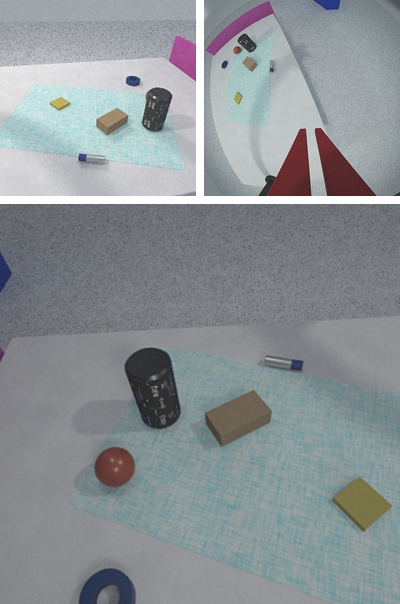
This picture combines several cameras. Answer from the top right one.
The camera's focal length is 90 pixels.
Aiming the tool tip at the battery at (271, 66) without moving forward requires 15.3 cm left and 9.4 cm up.
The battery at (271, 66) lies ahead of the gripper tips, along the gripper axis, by 34.7 cm.
